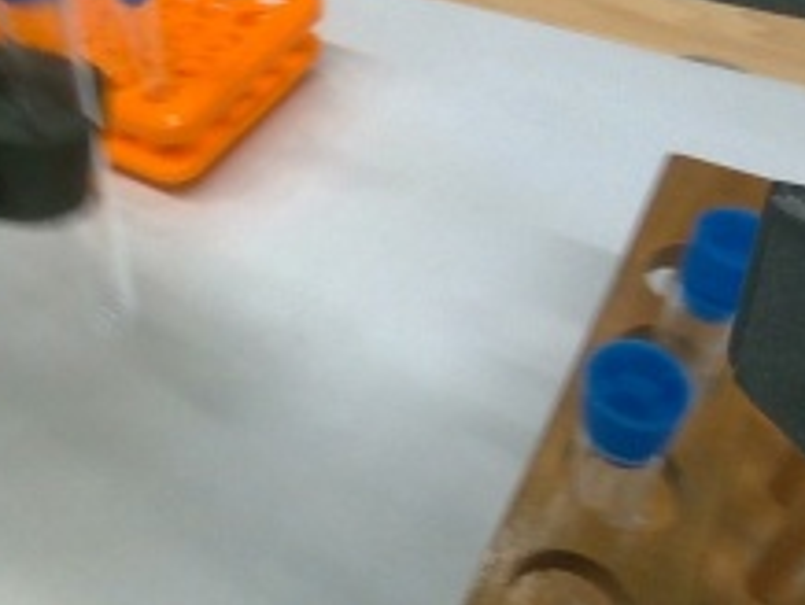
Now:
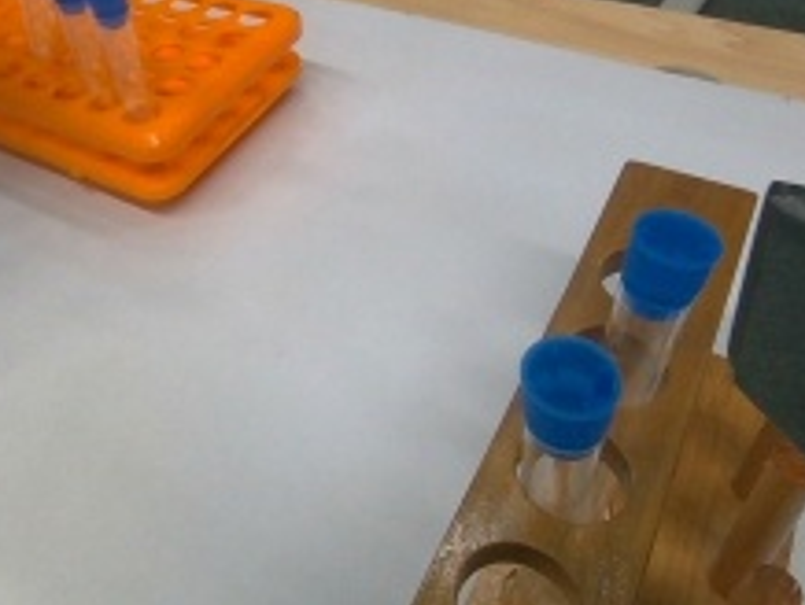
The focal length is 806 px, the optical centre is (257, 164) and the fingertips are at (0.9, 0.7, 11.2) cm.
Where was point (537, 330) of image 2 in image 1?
[577, 327]
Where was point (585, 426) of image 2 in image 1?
[649, 435]
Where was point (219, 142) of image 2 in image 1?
[238, 123]
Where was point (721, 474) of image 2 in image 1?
[756, 476]
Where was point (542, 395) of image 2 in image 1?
[605, 401]
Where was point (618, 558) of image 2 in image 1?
[673, 568]
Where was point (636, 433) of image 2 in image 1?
[687, 439]
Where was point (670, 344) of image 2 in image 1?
[721, 347]
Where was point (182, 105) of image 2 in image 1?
[201, 85]
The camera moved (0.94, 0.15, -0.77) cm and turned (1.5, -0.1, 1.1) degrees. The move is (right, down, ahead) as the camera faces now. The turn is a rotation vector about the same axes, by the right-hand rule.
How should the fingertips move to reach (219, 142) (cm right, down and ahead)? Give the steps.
Same point in image 1: (238, 123)
Lens distortion: small
Without the rotation = (238, 123) rotated by (-1.5, 0.1, -1.1) degrees = (239, 144)
Parallax in x = 239 − 219 = 20 px
Pixels from centre = 239 − 257 = -18 px
Depth = (focal length × move right − pixels from centre × move ahead) / parallax = (806 × 0.94 − (-18) × (-0.77)) / 20 = (757.64 − 13.86) / 20 = 743.78 / 20 = 37.2 cm
Right of the camera = (x − centre x) × depth / focal length = (219 − 257) × 37.2 / 806 = -1.8 cm
Down from the camera = (y − centre y) × depth / focal length = (142 − 164) × 37.2 / 806 = -1.0 cm
Offset = (right, down, depth) − fingertips = (-1.8, -1.0, 37.2) − (0.9, 0.7, 11.2) = (-2.7, -1.7, 26.0) cm
Would the fingertips close on that exact spot? no
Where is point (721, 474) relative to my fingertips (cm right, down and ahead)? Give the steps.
Same point in image 1: (756, 476)
Lens distortion: small
Without the rotation = (756, 476) rotated by (-1.5, 0.1, -1.1) degrees = (769, 491)
Parallax in x = 769 − 721 = 48 px
Pixels from centre = 769 − 257 = 512 px
Depth = (focal length × move right − pixels from centre × move ahead) / parallax = (806 × 0.94 − 512 × (-0.77)) / 48 = (757.64 − (-394.24)) / 48 = 1151.88 / 48 = 24.0 cm
Right of the camera ≈ 14.0 cm
Down from the camera ≈ 9.3 cm
Offset = (right, down, depth) − fingertips = (14.0, 9.3, 24.0) − (0.9, 0.7, 11.2) = (13.1, 8.6, 12.8) cm
Would the fingertips close on that exact spot? no
